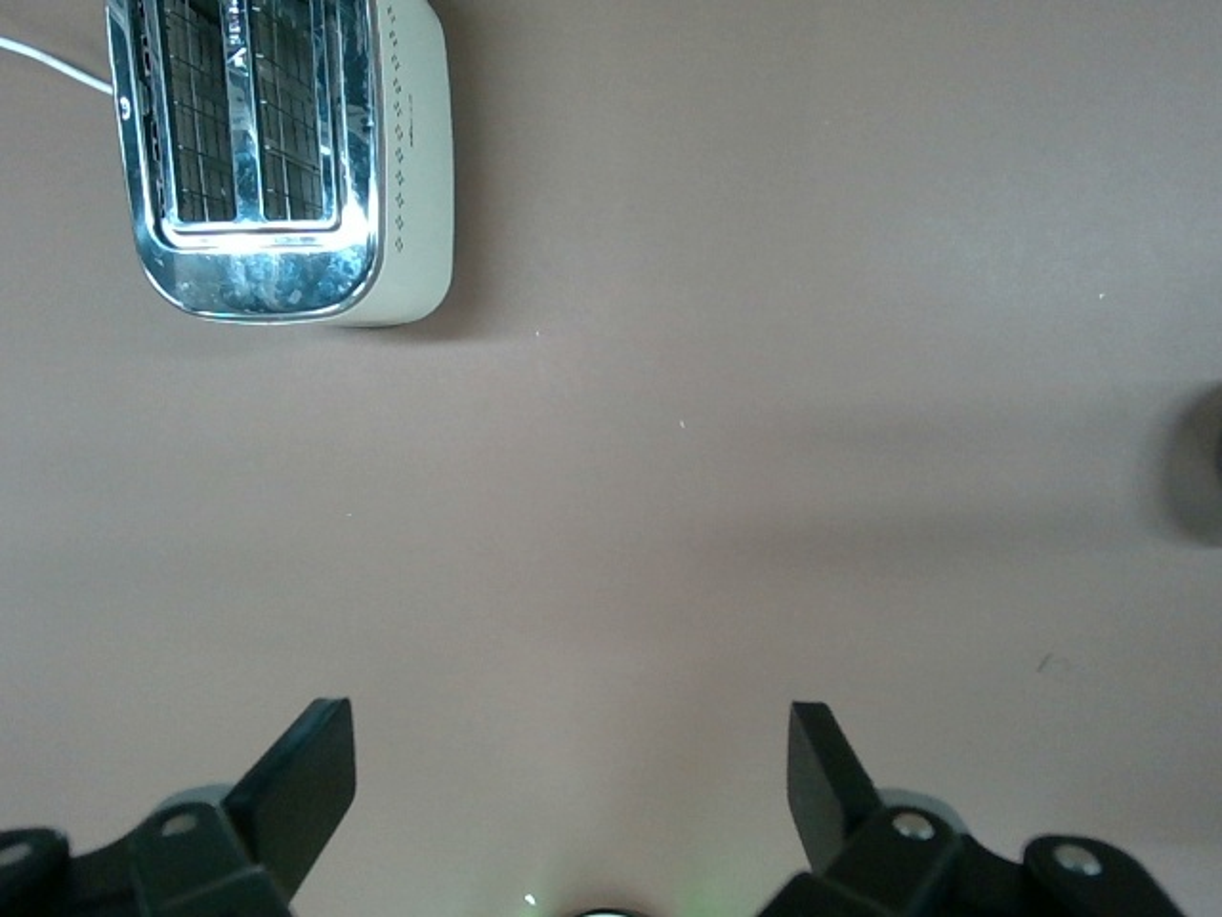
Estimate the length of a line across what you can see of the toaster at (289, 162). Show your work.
Physical span ~ 20.5 cm
Endpoints: (123, 162), (451, 162)
Apparent span = 451 - 123 = 328 px
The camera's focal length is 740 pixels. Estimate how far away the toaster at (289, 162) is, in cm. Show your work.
Distance = focal length * physical span / apparent span = 740 * 20.5 / 328 = 46.2 cm
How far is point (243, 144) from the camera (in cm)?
44.0
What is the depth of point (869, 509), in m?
0.612
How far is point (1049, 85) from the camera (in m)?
0.550
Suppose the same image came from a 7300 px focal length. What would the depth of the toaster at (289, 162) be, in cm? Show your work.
Distance = focal length * physical span / apparent span = 7300 * 20.5 / 328 = 456.2 cm
